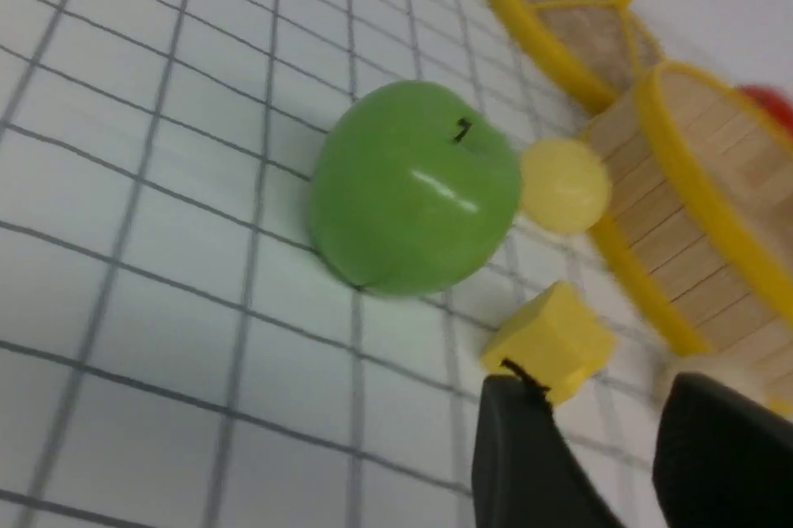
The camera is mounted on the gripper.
the green apple real width (centimeters) = 7.4
